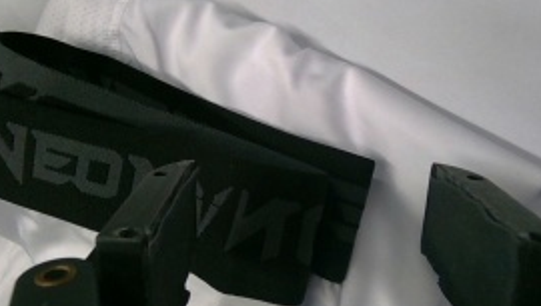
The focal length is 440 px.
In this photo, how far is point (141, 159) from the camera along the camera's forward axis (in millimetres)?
137

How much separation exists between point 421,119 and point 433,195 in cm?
4.5

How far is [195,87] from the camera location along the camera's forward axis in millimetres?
172

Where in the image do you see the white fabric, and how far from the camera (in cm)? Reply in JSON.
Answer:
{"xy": [265, 71], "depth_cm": 16.4}

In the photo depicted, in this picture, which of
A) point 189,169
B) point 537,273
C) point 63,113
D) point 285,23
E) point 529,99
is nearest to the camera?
point 537,273

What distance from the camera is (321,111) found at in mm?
149

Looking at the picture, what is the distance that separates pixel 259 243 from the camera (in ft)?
0.41

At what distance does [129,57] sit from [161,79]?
0.02 metres

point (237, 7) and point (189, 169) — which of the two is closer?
point (189, 169)

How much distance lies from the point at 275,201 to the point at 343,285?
36 mm

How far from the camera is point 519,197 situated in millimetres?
113

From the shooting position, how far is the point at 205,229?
11.3 centimetres

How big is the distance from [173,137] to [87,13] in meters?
0.09

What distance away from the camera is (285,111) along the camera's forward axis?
0.16 meters

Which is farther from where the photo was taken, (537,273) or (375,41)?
(375,41)

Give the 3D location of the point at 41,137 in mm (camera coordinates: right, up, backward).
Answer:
(-76, 5, -143)

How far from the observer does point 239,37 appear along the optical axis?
170 millimetres

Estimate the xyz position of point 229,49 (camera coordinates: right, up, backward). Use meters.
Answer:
(-0.016, 0.040, -0.170)
